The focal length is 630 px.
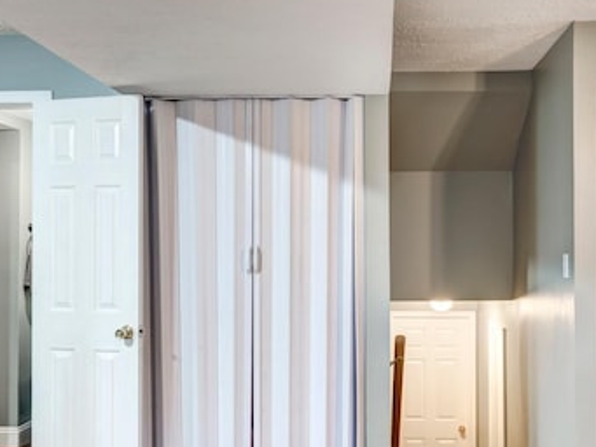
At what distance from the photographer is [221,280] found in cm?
338

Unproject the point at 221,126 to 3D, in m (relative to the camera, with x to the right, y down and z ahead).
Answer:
(-0.39, -0.51, 3.39)

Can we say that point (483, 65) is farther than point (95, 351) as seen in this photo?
Yes

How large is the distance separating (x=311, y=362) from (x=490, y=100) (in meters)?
2.12

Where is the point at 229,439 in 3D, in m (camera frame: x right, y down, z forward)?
(-0.35, 1.14, 3.34)

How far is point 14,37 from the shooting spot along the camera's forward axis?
3533mm

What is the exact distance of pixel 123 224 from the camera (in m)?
3.23

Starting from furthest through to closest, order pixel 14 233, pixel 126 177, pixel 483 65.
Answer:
pixel 14 233 → pixel 483 65 → pixel 126 177

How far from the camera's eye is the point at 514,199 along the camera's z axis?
15.1ft

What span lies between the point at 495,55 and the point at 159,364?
2593 millimetres

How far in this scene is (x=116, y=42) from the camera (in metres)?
2.50

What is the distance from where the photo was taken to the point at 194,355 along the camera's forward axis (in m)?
3.37

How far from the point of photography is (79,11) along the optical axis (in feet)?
7.22

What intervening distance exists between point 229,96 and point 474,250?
2339mm

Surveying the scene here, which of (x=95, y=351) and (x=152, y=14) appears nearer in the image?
(x=152, y=14)

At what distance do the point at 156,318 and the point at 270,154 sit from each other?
3.45 feet

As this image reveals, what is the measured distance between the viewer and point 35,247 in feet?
10.9

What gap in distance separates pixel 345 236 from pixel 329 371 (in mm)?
714

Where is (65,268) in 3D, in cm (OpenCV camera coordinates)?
(-115, 23, 329)

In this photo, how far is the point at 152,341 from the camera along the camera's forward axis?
3416 millimetres

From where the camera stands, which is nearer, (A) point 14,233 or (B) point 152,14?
(B) point 152,14

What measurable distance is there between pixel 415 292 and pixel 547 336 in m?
1.32

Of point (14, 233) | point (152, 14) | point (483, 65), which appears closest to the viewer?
point (152, 14)
